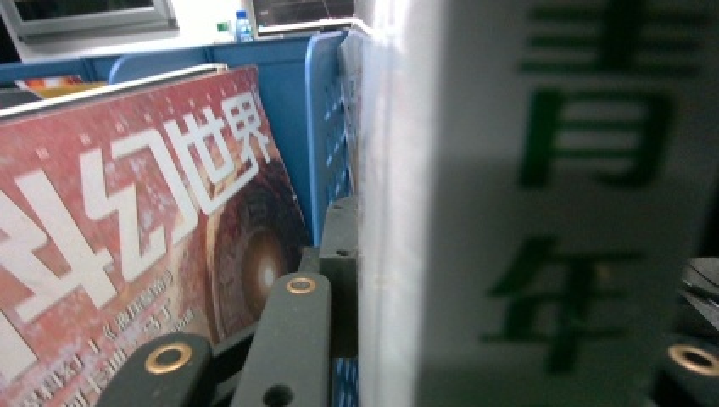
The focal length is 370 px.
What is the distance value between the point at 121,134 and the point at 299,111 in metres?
0.119

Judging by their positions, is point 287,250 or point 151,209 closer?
point 151,209

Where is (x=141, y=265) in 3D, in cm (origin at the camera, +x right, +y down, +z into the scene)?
(-7.0, 2.0, 11.9)

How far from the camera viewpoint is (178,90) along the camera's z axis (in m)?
0.147

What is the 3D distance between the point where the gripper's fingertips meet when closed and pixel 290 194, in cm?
13.2

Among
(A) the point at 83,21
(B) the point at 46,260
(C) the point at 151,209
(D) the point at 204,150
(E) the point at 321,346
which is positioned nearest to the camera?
(E) the point at 321,346

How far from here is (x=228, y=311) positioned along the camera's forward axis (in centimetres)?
15.8

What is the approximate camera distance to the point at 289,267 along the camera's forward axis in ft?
0.714

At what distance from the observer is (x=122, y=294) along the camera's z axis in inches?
4.38

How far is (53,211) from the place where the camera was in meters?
0.095

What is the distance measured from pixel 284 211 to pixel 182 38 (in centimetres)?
133.4

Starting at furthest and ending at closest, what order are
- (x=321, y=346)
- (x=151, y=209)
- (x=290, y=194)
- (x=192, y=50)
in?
(x=290, y=194), (x=192, y=50), (x=151, y=209), (x=321, y=346)

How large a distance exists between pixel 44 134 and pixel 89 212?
0.023 metres

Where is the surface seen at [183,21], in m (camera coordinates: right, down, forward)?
(-0.598, -0.627, 1.257)

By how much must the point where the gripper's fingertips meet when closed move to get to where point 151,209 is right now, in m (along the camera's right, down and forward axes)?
(-0.079, -0.004, 0.013)

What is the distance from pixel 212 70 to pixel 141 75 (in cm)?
4.7

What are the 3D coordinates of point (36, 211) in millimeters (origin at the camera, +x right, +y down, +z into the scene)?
(-80, 2, 91)

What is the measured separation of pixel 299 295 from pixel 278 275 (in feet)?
0.462

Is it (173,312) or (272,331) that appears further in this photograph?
(173,312)

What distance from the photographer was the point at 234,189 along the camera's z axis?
0.572 ft

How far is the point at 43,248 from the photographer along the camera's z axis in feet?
0.300

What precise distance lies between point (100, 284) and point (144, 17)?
1469mm

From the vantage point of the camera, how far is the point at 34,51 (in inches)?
53.36

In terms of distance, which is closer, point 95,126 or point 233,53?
point 95,126

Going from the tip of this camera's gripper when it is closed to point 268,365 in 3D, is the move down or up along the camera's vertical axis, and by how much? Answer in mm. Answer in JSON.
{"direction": "down", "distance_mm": 17}

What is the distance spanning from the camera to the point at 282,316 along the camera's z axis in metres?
0.064

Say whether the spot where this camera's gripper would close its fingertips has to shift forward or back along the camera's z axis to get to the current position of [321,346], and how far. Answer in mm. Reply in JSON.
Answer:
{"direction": "back", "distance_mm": 55}
